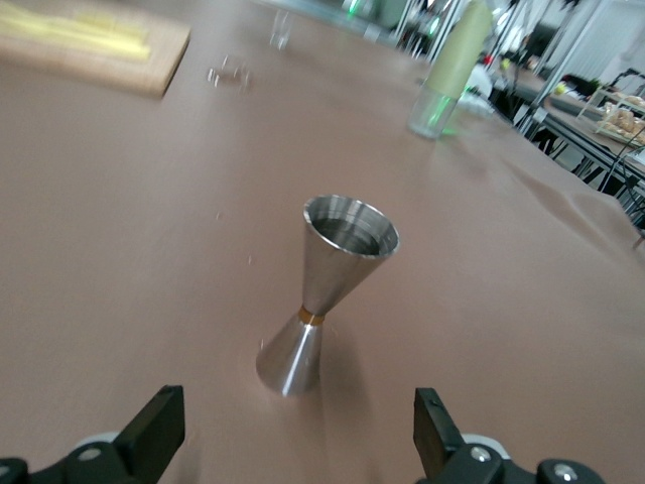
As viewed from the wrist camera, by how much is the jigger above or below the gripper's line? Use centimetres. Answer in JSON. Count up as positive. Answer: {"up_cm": 3.5}
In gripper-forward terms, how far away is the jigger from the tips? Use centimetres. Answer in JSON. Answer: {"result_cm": 3.5}
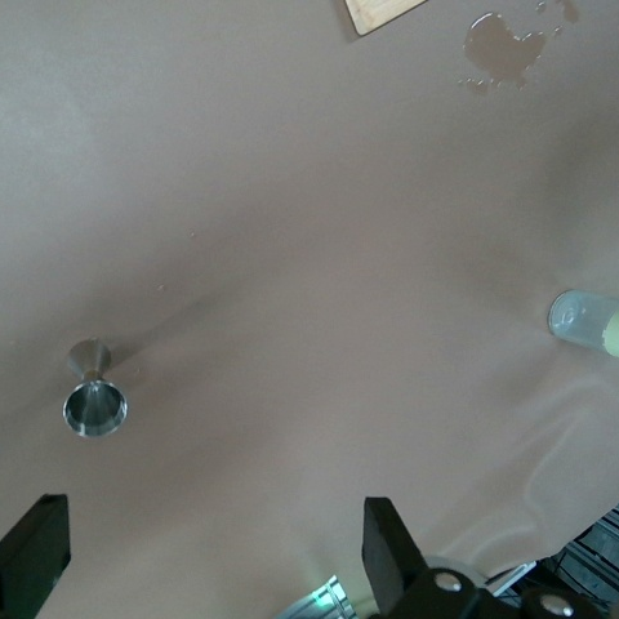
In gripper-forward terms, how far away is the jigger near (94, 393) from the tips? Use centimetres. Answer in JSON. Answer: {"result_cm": 27.0}
